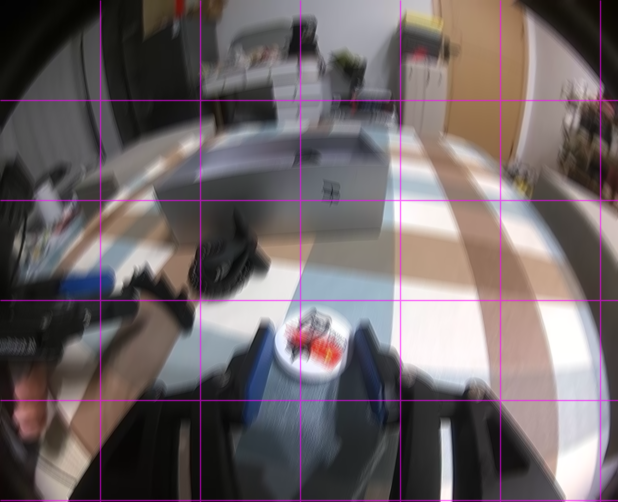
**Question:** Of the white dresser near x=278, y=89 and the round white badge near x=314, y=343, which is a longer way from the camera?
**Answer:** the white dresser

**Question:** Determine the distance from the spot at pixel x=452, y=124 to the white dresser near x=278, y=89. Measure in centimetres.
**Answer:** 144.2 centimeters

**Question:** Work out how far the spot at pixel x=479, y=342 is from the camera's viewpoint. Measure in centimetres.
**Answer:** 11.6 centimeters

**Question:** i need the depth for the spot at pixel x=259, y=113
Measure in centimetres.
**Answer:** 162.1 centimeters

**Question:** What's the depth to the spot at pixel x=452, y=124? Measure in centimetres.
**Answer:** 151.6 centimeters

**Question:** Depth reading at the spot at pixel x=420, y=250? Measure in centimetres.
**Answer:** 17.6 centimeters

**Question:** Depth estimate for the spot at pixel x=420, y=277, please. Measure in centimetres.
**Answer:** 15.6 centimeters

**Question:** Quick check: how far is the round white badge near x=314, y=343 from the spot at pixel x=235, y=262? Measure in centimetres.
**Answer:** 6.9 centimeters

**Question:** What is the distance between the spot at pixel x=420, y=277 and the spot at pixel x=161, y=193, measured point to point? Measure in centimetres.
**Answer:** 20.6 centimeters

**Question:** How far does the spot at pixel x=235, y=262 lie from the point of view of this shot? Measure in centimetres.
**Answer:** 14.2 centimeters

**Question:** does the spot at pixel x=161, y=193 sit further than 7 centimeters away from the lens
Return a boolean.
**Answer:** true

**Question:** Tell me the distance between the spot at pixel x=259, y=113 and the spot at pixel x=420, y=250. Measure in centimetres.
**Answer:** 199.1 centimeters

